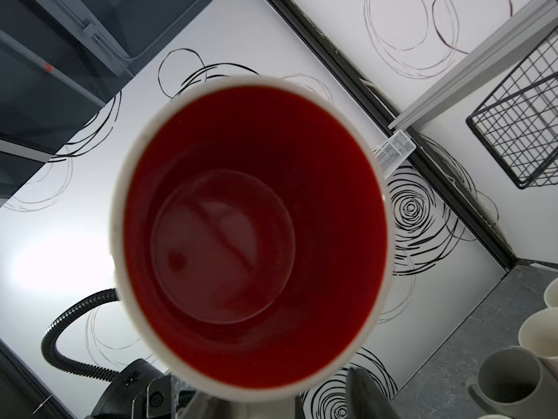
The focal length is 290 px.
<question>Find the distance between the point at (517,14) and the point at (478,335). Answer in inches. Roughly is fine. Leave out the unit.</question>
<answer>21</answer>
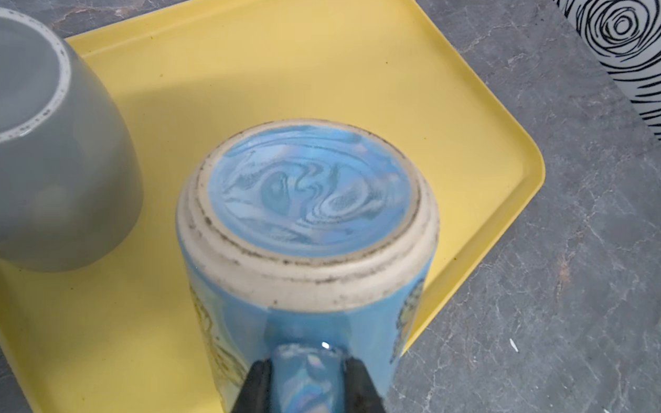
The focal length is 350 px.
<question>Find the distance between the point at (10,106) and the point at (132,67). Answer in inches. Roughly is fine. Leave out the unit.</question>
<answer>5</answer>
